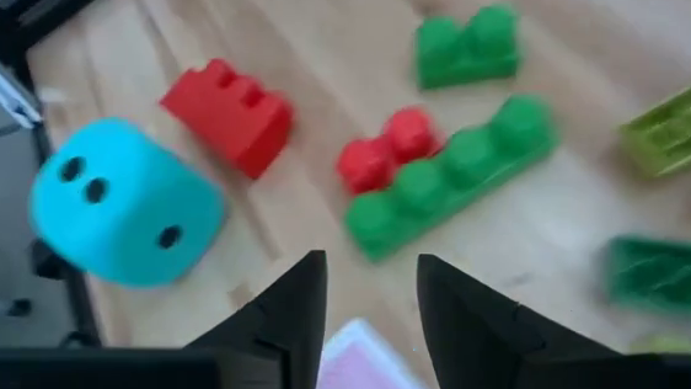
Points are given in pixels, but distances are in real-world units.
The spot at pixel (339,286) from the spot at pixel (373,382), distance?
0.060 m
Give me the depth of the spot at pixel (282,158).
0.284 m
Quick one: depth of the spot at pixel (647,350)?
0.193 m
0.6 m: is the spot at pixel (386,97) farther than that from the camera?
no
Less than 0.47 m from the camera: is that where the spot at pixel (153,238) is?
yes
